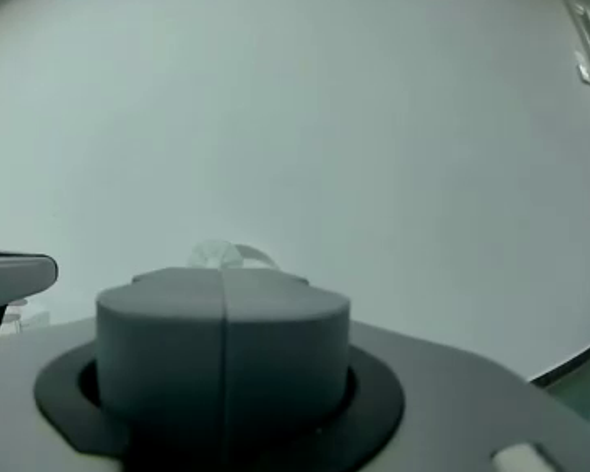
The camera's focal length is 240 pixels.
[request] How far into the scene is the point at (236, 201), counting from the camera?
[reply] 664 millimetres
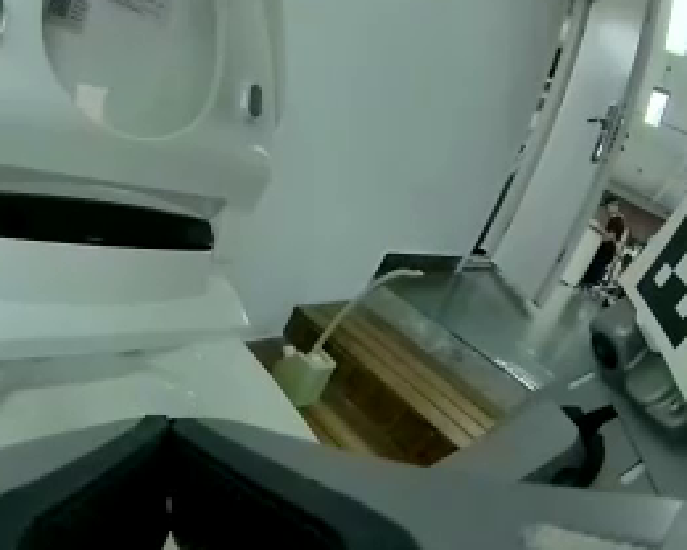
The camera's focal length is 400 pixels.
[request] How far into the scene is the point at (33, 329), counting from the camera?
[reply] 272 millimetres
